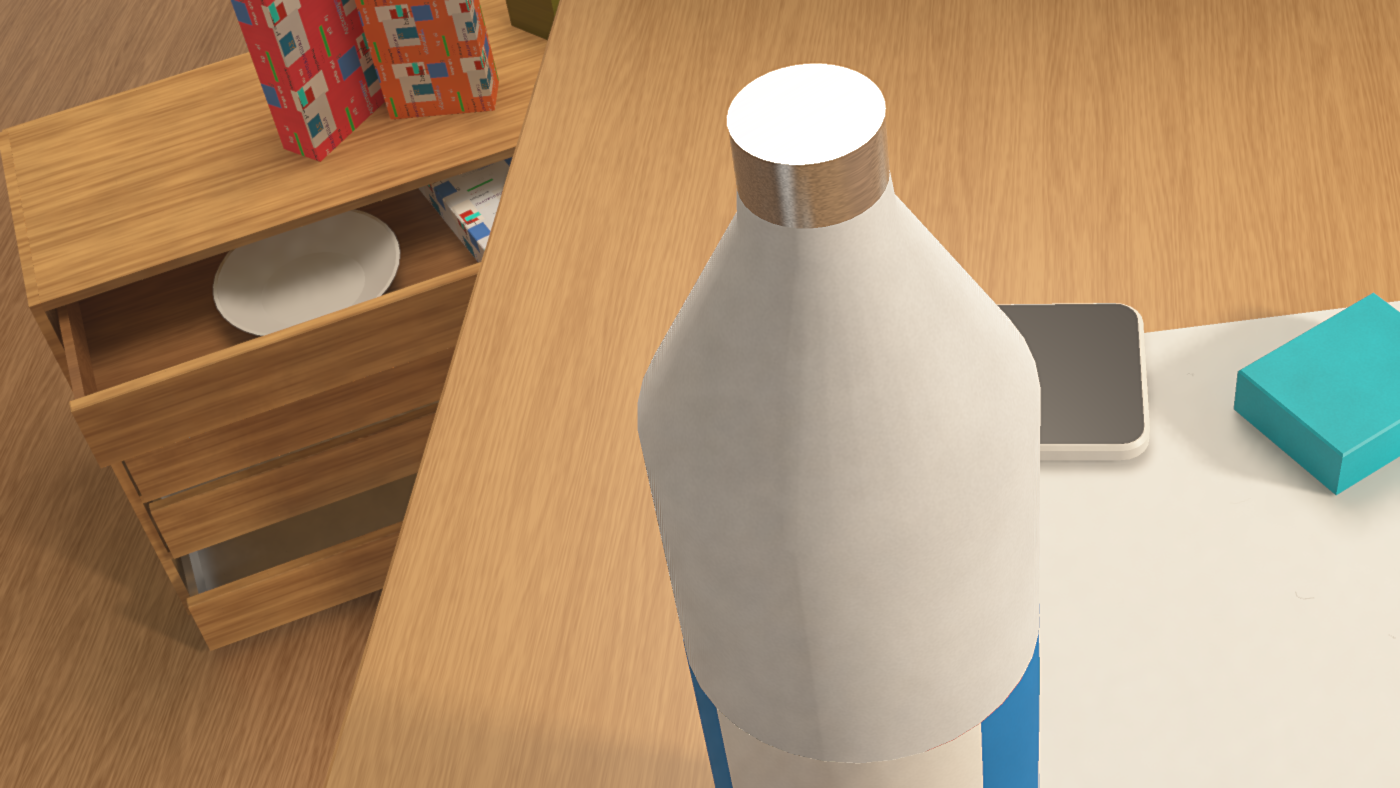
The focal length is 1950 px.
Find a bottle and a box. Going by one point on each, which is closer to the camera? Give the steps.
Bottle: pixel (846, 473), depth ~ 39.1 cm
Box: pixel (1331, 394), depth ~ 68.7 cm
Depths: 39.1 < 68.7
Closer: bottle
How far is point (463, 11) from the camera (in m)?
1.600
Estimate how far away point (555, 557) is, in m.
0.708
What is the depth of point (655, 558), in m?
0.702
